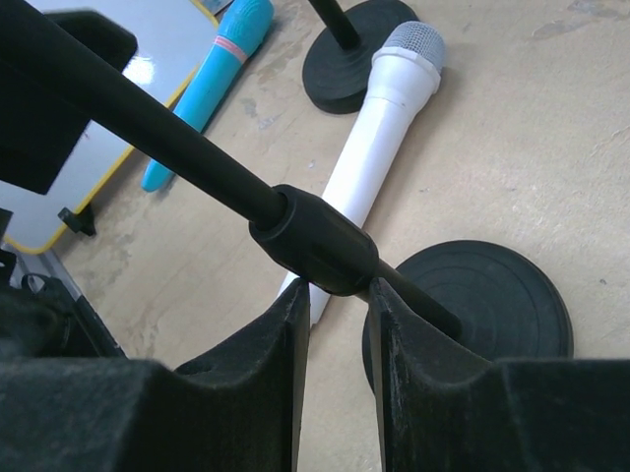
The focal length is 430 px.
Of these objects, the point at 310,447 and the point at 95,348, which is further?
the point at 95,348

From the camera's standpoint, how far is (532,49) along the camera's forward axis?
0.273 metres

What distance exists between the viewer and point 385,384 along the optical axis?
9.7 centimetres

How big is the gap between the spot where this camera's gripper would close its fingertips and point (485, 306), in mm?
102

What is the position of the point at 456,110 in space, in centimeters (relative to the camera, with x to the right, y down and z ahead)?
(9.7, -8.6, 28.9)

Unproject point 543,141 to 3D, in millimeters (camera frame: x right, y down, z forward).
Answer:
(136, -56, 244)

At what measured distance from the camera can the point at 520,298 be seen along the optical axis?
0.204m

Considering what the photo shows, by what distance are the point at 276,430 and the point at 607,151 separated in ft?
0.767

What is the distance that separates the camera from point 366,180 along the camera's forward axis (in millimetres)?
274

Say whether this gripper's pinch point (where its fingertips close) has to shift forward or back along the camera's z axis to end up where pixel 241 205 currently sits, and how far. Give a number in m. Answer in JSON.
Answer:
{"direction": "back", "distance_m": 0.035}

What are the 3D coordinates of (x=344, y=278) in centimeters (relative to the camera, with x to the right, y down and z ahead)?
(0.9, 1.4, 13.5)

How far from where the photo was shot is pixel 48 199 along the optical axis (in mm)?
500

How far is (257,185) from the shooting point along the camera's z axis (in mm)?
114

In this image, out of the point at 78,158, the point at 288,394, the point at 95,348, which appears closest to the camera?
the point at 288,394

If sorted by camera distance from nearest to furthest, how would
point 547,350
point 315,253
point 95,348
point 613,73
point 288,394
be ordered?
1. point 288,394
2. point 315,253
3. point 547,350
4. point 613,73
5. point 95,348

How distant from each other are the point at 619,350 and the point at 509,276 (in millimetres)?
58

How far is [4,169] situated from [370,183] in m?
0.190

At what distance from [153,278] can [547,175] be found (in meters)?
0.344

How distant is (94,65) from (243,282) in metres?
0.265

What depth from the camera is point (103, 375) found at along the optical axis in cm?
3.5

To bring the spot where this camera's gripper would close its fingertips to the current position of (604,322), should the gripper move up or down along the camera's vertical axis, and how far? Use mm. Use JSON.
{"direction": "down", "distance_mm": 23}

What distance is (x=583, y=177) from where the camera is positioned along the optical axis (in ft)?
0.733

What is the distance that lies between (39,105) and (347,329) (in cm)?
20.0

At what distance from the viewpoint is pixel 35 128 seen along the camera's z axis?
0.132 m

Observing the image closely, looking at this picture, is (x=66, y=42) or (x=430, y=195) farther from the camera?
(x=430, y=195)

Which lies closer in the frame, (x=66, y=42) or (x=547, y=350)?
(x=66, y=42)

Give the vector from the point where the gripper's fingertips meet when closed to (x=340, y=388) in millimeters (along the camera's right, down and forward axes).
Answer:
(7, 75, 108)
